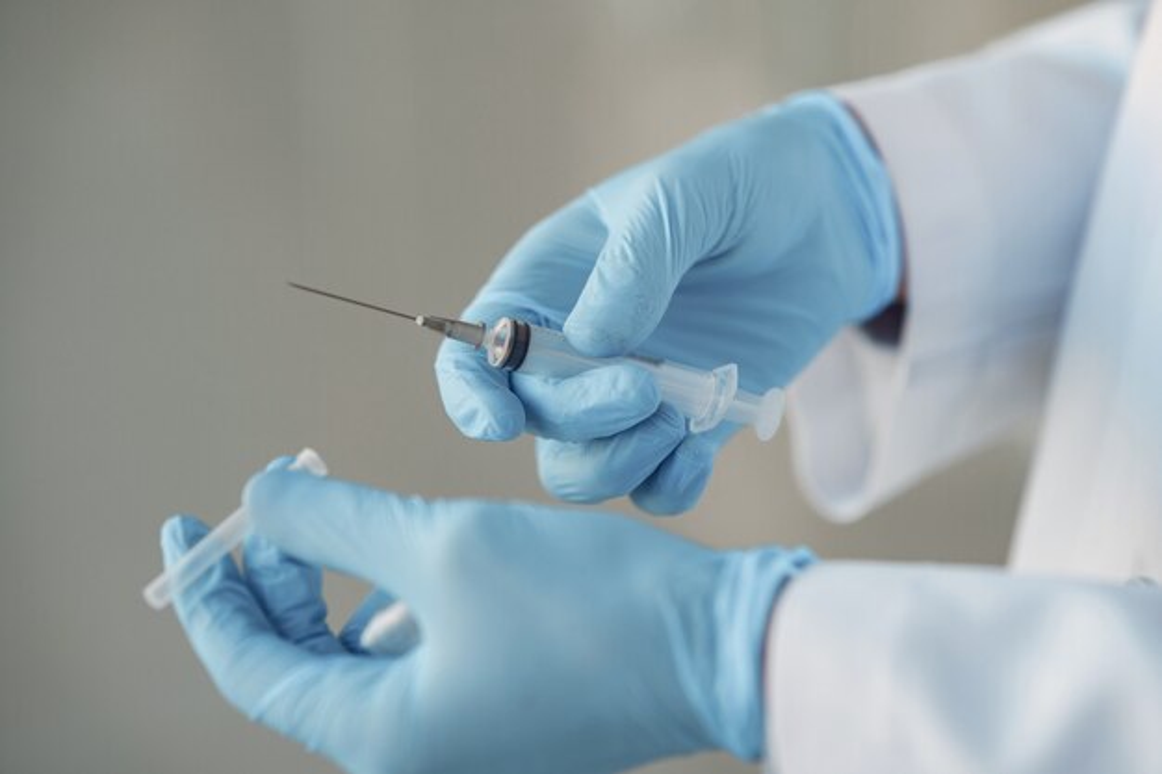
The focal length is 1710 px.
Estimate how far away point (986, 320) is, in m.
0.657
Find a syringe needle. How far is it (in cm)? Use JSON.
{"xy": [420, 320], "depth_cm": 46.0}
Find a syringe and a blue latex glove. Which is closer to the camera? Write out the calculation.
Syringe: pixel (565, 361), depth ≈ 48.5 cm
Blue latex glove: pixel (685, 296), depth ≈ 56.2 cm
Comparison: 48.5 < 56.2
Answer: syringe
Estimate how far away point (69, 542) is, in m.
0.535
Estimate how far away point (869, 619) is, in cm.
43.1
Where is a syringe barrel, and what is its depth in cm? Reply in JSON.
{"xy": [667, 375], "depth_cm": 48.7}
